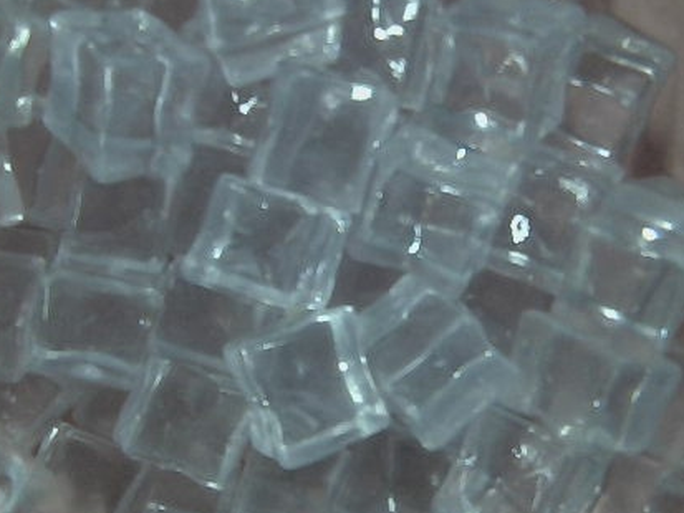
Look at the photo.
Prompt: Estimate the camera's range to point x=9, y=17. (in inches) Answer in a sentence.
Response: The image puts point x=9, y=17 at a depth of 5.3 inches.

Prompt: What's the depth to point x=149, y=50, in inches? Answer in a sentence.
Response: The distance from the camera to point x=149, y=50 is 5.5 inches.

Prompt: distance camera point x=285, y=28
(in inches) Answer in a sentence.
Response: In this image, the depth of point x=285, y=28 is roughly 5.4 inches.

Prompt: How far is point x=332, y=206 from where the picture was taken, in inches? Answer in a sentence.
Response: The depth of point x=332, y=206 is 5.5 inches.

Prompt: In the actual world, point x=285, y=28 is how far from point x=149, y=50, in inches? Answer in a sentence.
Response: Point x=285, y=28 and point x=149, y=50 are 1.0 inches apart.

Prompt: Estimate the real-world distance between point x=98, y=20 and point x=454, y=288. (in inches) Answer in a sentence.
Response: As the crow flies, point x=98, y=20 to point x=454, y=288 is 3.2 inches.

